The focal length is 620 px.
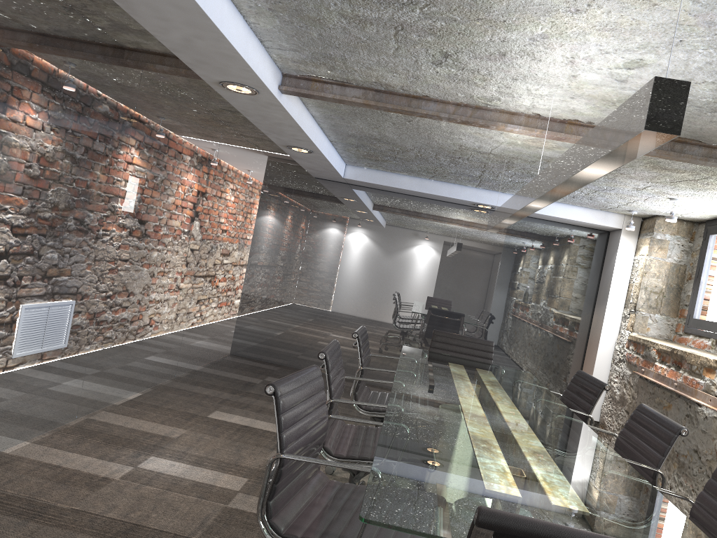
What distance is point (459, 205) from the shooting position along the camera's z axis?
21.0 ft

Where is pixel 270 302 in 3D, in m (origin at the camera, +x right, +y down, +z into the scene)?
(-0.93, 0.35, 6.59)

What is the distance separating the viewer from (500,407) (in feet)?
9.42

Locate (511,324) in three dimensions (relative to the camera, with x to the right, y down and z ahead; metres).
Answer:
(1.55, 0.57, 6.30)

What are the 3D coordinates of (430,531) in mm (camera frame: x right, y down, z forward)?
(154, 563, 1333)

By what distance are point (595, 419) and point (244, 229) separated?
3.86 metres

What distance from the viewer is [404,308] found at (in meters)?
6.44

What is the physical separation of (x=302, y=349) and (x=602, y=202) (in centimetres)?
328

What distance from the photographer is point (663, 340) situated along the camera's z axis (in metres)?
5.46

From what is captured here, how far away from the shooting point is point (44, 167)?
292cm

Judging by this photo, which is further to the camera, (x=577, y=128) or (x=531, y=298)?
(x=531, y=298)

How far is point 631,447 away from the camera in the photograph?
9.29 ft

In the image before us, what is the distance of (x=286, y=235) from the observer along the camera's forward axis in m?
6.57

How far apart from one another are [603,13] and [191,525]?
8.22 ft

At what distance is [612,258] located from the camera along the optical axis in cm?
595

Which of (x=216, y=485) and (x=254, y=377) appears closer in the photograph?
(x=216, y=485)

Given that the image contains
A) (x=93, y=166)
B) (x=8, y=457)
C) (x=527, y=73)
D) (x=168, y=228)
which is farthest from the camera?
(x=168, y=228)

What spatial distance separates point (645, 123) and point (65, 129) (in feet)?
8.86

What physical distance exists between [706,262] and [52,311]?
490 centimetres

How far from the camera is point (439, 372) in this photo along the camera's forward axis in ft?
11.7

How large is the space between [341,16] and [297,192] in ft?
13.9

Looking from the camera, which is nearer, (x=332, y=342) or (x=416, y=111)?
(x=332, y=342)

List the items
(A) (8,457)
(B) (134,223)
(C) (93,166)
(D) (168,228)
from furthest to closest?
(D) (168,228), (B) (134,223), (C) (93,166), (A) (8,457)
